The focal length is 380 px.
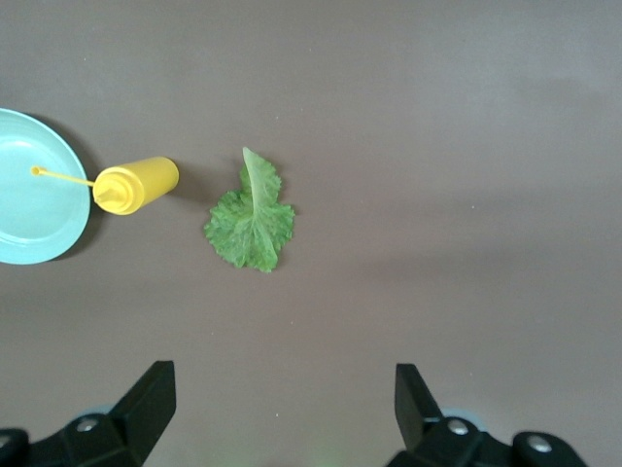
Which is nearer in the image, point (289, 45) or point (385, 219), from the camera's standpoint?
point (289, 45)

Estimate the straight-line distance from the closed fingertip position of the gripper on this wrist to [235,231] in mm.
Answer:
369

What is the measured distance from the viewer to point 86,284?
539mm

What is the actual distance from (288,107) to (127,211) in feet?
0.782

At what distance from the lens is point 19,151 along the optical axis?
1.570 ft

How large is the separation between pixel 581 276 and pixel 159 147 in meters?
0.653

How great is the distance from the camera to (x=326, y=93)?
0.488 metres

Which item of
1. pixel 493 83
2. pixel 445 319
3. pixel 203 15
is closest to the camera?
pixel 203 15

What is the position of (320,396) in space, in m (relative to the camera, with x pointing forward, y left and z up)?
(0.613, -0.011, -0.264)

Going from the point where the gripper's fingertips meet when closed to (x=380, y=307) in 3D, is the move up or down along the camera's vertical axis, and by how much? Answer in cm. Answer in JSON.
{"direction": "down", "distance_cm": 5.1}

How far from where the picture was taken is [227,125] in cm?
49.2

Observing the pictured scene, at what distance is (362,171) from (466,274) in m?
0.227

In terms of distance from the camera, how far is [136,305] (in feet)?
1.811

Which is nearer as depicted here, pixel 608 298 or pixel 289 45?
pixel 289 45

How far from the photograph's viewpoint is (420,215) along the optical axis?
21.24 inches

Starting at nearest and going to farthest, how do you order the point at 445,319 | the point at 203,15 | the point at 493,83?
the point at 203,15, the point at 493,83, the point at 445,319

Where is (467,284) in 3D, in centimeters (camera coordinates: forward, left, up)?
(57.3, -23.6, -7.6)

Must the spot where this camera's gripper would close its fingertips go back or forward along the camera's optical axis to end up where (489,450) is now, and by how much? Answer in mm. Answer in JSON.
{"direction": "back", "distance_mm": 63}

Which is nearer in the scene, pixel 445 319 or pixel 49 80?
pixel 49 80

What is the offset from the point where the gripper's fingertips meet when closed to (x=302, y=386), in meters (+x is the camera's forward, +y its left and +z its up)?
(0.442, 0.006, -0.185)

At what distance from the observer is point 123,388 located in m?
0.589

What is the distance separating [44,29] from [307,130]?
339mm

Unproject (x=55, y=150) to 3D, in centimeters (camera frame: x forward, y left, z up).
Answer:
(47.5, 32.9, 10.8)

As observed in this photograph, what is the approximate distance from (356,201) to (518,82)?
0.267 m

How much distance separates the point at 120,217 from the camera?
1.693 feet

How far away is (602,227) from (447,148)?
276 mm

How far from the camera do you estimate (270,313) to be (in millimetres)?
568
